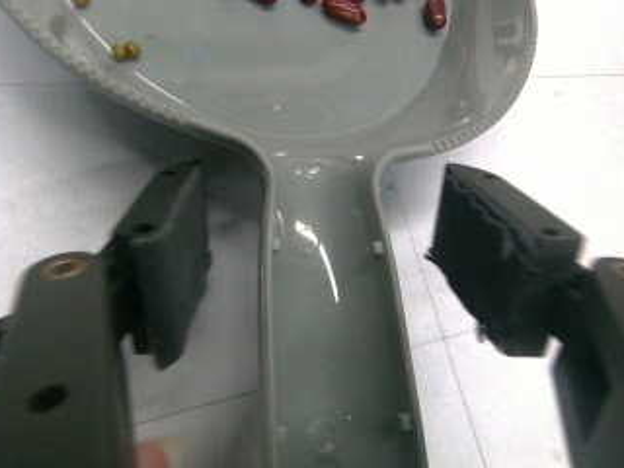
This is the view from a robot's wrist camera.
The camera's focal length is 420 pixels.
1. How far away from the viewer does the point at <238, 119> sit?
13 cm.
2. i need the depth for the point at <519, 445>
12 cm.
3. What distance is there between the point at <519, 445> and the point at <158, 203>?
12 cm.
